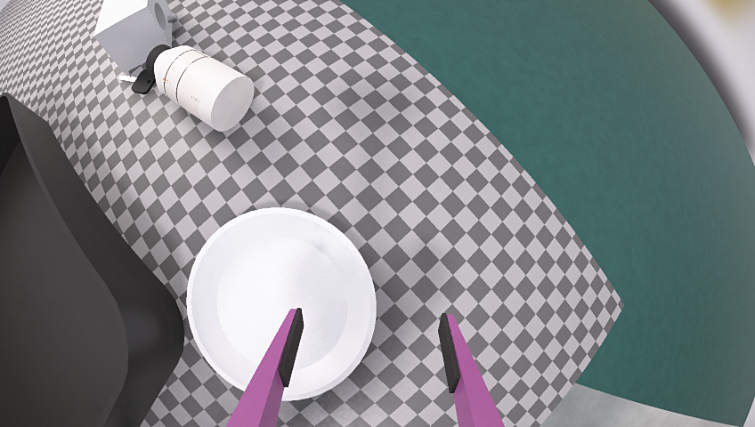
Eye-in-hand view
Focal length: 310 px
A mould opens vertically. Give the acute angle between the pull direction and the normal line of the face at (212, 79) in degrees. 1
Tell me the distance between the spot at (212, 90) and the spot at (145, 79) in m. 0.13
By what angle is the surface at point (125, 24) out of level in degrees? 89
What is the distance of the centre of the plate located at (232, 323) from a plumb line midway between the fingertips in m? 0.06
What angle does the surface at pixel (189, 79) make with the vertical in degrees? 69
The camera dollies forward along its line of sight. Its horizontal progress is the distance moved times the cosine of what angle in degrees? 76
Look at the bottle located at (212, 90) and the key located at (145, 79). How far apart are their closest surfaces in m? 0.01
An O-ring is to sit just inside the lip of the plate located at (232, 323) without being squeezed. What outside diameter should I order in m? 0.12
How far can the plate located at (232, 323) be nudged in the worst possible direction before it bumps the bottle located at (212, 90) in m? 0.07
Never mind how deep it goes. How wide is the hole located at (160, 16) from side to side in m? 0.03
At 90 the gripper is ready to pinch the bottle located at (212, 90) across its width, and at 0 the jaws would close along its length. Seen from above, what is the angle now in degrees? 30
